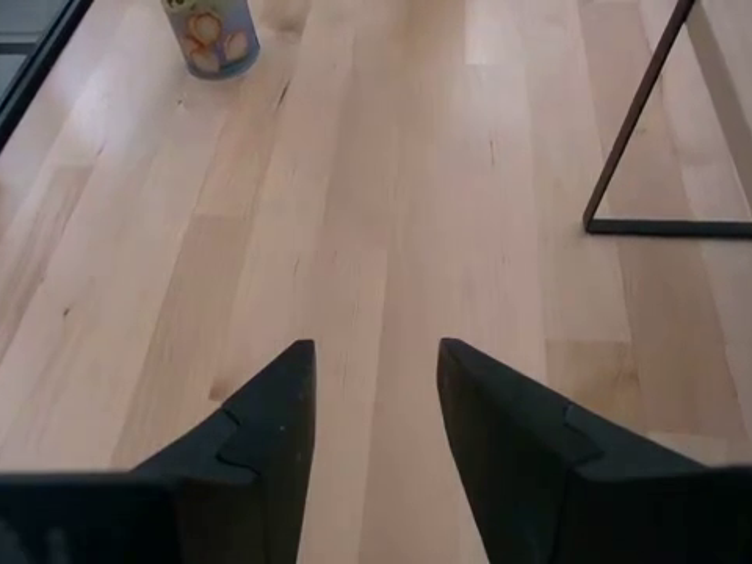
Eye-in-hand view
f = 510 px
The gripper is lined up with the can near (220, 47) once it moves 10.6 cm to the left and 9.1 cm up.
The approach depth from the fingertips to the can near (220, 47) is about 35.5 cm.
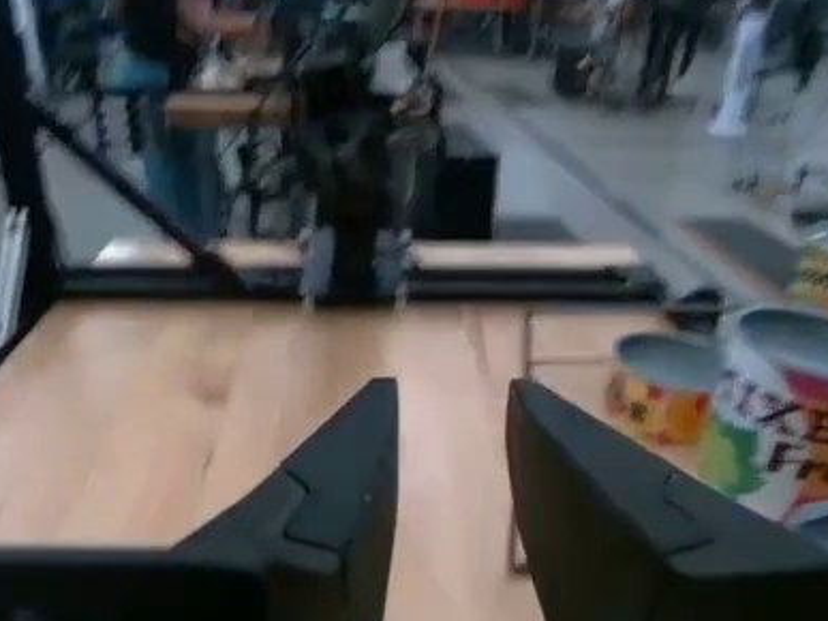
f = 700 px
The approach depth from the fingertips to the can near (814, 367) is about 14.2 cm.
